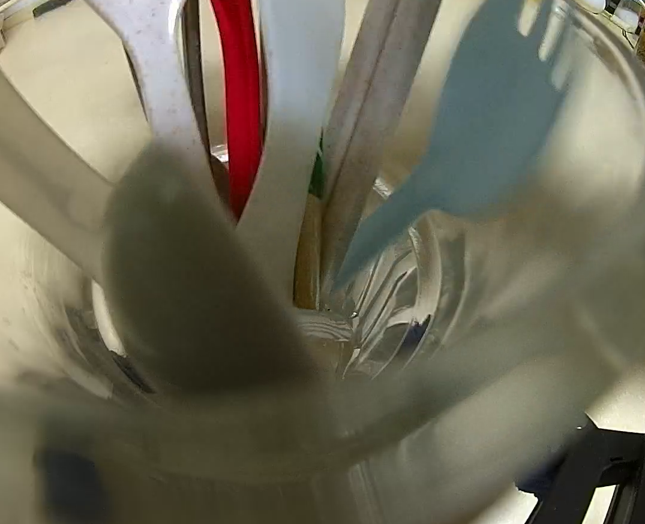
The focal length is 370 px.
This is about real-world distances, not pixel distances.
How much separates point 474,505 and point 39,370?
15.2 cm

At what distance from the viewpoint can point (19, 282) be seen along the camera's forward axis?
0.12m

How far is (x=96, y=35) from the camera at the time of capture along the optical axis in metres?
0.24

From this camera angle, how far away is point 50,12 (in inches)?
11.57

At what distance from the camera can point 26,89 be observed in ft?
0.65

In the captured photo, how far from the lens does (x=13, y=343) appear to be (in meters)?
0.10

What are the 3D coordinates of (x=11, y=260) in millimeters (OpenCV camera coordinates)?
(-142, 2, 125)

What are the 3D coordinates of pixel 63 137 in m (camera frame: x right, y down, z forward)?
(-0.151, -0.070, 0.168)

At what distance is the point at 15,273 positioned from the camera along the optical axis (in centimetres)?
12.2

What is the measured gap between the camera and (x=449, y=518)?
88 mm

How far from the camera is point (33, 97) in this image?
0.19 meters

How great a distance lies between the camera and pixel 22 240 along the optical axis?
0.13 metres

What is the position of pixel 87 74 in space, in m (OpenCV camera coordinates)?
(-0.172, -0.136, 0.205)
